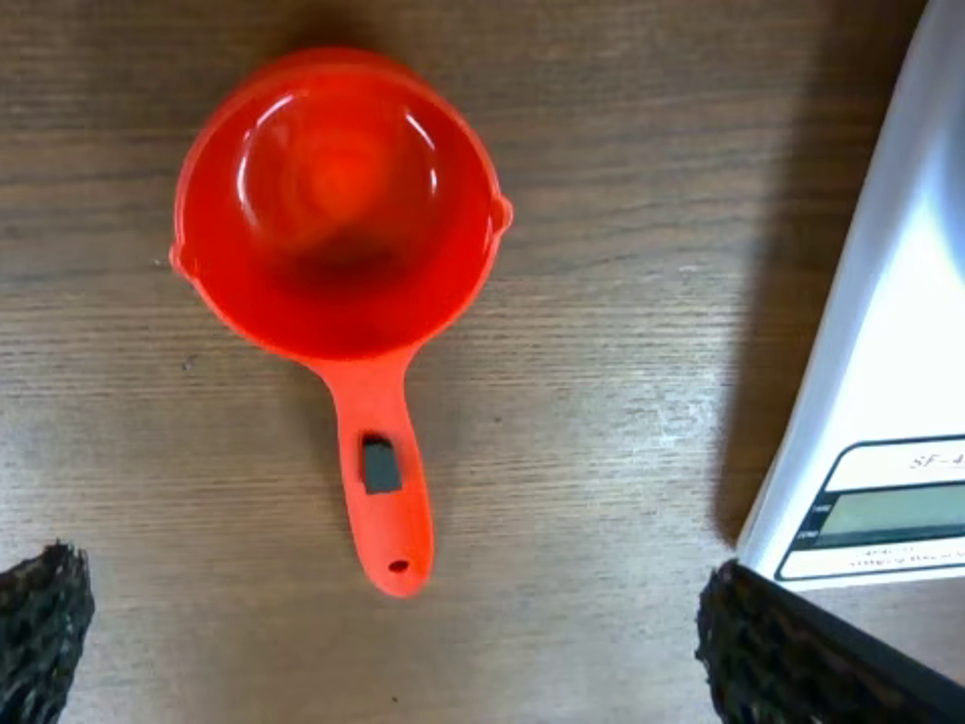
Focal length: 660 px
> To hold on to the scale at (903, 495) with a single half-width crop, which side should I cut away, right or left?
Left.
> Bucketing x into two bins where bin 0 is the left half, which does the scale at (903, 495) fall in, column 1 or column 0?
Column 1.
